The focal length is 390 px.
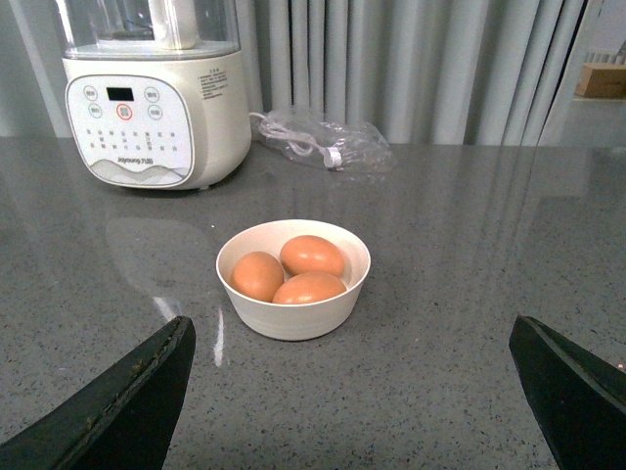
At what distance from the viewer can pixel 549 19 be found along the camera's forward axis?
59.9 centimetres

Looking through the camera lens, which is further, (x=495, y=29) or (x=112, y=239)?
(x=495, y=29)

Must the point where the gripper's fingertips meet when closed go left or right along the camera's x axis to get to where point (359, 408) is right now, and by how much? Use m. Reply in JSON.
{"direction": "right", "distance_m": 0.020}

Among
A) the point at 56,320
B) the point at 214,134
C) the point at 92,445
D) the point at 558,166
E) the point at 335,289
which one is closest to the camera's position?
the point at 92,445

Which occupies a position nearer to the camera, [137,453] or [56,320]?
[137,453]

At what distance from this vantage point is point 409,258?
385mm

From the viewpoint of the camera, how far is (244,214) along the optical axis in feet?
1.54

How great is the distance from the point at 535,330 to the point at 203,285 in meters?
0.30

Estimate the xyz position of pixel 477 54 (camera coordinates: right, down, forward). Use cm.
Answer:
(27.2, -30.8, 64.1)

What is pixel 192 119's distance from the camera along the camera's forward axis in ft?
1.44

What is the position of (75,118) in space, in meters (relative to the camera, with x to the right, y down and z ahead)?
(-0.276, -0.140, 0.448)

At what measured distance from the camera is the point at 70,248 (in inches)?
15.86

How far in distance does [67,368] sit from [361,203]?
13.91 inches

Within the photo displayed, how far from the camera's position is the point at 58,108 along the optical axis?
2.369ft

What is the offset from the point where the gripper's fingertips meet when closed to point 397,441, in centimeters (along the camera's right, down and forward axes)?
(4.0, 9.2, 12.0)

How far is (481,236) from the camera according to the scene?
16.65 inches

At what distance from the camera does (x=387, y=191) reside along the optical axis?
528 mm

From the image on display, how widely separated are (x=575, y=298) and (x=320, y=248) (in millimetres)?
222

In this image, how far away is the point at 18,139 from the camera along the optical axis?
752mm

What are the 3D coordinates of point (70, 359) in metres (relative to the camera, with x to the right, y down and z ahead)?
(-0.171, 0.084, 0.272)

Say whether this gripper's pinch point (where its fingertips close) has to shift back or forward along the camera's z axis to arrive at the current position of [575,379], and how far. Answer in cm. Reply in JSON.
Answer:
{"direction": "back", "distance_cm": 2.2}

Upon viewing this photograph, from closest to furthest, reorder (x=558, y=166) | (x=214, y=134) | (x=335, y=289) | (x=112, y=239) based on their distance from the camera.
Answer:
1. (x=335, y=289)
2. (x=112, y=239)
3. (x=214, y=134)
4. (x=558, y=166)

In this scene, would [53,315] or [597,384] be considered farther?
[53,315]

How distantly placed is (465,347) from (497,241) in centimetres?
17.3

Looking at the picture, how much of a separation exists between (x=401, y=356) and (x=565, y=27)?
624 millimetres

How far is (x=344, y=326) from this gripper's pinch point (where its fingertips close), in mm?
206
